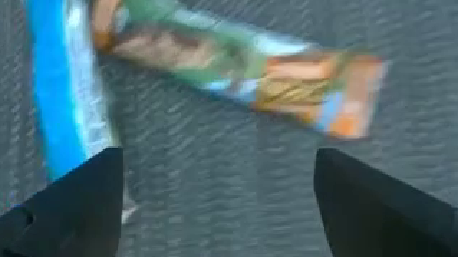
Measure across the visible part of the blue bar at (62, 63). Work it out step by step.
Physical size ≈ 2.9 cm
Endpoints: (31, 69), (93, 58)
Apparent size = √((93 - 31)² + (69 - 58)²) = 63 px
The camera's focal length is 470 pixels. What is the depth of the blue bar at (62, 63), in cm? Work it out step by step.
Distance = focal length · physical size / apparent size = 470 · 2.9 / 63 = 21.6 cm
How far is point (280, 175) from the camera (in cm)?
21.9
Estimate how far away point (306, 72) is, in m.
0.208
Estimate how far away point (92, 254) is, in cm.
8.0
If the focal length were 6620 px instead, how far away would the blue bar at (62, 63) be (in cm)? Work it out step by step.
Distance = focal length · physical size / apparent size = 6620 · 2.9 / 63 = 304.7 cm
